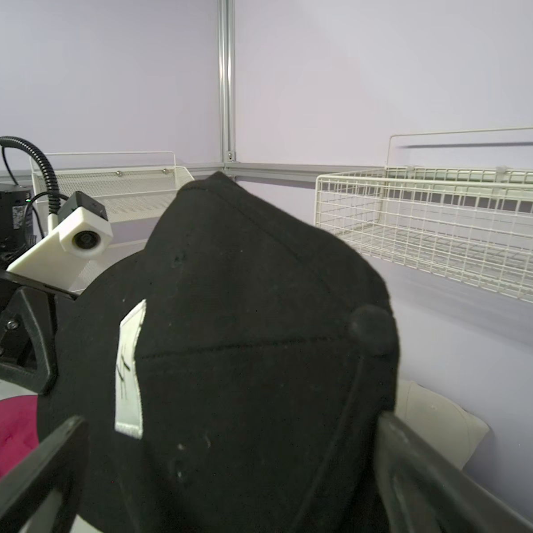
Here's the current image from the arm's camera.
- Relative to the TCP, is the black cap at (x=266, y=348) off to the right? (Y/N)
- Y
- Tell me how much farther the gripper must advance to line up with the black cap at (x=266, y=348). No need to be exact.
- about 1 centimeter
